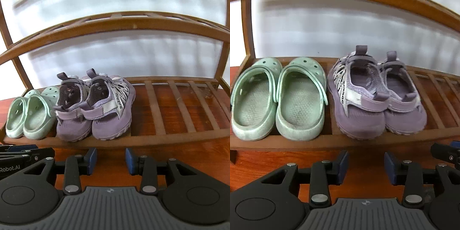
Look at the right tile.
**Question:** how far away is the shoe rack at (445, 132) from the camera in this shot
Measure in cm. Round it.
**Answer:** Around 28 centimetres.

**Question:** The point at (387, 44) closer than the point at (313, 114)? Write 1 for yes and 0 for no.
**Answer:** 0

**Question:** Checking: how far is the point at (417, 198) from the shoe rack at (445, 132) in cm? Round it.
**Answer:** Around 28 centimetres.

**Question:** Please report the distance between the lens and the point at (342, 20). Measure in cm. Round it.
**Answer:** Around 33 centimetres.

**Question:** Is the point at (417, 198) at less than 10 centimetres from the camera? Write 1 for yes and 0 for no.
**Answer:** 1

